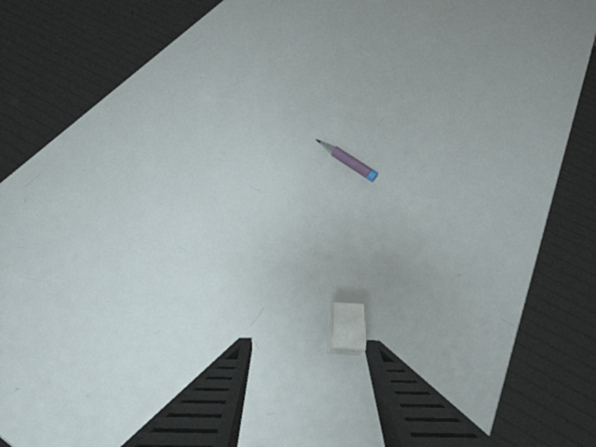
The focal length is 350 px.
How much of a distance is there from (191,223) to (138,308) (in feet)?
0.329

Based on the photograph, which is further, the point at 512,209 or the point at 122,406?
the point at 512,209

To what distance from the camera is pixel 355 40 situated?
0.547 meters

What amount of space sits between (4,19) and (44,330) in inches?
71.32

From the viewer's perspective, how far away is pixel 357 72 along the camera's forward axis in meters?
0.513

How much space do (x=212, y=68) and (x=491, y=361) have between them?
0.493m

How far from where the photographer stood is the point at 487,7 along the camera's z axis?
23.90 inches

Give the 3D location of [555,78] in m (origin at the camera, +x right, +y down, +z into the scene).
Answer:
(0.386, -0.217, 0.530)

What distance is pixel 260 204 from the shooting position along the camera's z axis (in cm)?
40.0

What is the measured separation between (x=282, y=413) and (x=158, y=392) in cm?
10.9

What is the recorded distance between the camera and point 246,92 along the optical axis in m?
0.482

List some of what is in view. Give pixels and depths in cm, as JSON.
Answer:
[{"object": "marker", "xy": [350, 161], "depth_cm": 42.1}, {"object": "block", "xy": [346, 329], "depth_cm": 30.5}]

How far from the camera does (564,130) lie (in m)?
0.480

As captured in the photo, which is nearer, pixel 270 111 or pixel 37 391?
pixel 37 391

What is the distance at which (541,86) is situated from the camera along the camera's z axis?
520 millimetres

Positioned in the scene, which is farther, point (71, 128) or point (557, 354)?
point (557, 354)

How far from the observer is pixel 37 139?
3.956 ft

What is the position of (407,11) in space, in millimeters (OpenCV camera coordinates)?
(183, -354, 589)
